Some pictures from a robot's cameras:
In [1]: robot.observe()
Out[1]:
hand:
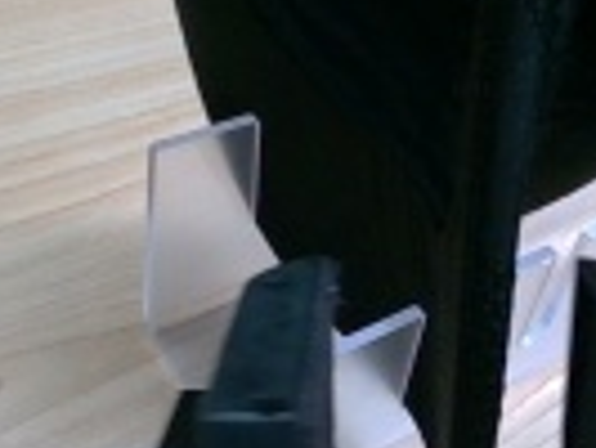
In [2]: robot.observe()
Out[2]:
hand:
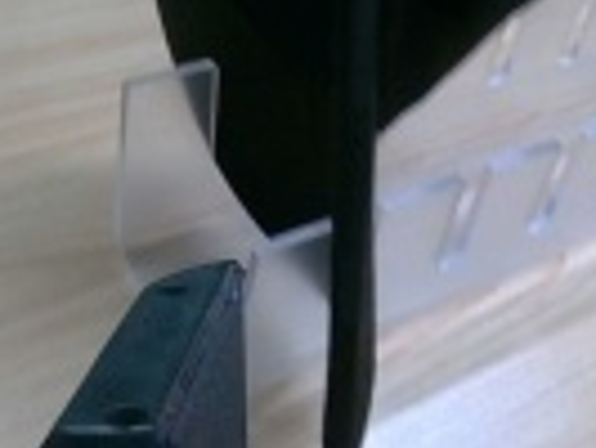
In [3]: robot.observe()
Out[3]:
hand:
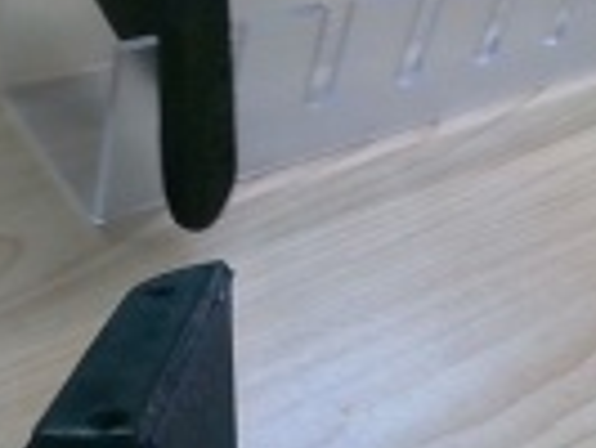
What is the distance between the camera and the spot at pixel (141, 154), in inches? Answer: about 11.0 in
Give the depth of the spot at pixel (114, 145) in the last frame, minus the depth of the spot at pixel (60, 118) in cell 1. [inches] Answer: -2.0 in
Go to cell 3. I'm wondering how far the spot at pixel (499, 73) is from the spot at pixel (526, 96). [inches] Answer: about 1.2 in
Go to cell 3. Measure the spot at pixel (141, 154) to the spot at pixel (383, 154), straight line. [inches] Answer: about 3.9 in
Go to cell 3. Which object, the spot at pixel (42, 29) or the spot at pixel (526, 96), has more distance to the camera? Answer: the spot at pixel (526, 96)
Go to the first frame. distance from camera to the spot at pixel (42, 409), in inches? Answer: about 9.6 in
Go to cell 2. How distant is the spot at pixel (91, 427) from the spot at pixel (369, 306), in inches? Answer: about 3.5 in
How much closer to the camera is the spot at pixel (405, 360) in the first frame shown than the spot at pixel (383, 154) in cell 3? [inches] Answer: 5.3 in
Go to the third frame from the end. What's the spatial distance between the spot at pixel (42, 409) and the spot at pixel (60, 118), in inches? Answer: about 4.4 in
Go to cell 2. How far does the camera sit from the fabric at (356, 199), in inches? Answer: about 5.7 in
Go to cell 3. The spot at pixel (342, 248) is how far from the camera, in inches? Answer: about 12.2 in
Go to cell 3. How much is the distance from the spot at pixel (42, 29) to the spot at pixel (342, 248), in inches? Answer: about 4.5 in
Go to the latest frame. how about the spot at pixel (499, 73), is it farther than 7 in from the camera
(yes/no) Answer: yes
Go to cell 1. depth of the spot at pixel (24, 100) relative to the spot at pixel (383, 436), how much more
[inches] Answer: about 3.4 in
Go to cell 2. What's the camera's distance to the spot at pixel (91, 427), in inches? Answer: about 3.0 in
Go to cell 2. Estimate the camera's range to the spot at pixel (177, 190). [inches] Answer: about 11.8 in
